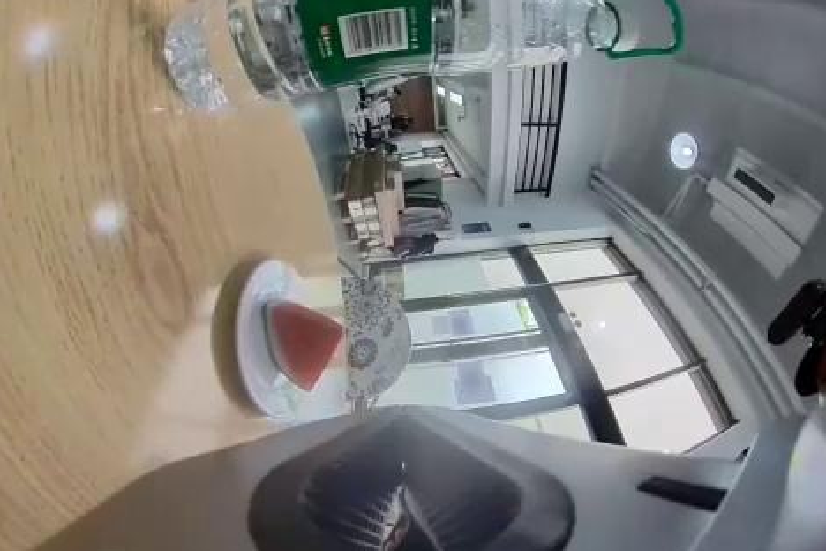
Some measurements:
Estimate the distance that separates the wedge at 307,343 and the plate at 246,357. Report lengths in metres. 0.054 meters
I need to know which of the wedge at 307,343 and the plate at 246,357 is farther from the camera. the wedge
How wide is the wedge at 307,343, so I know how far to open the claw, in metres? 0.069 meters
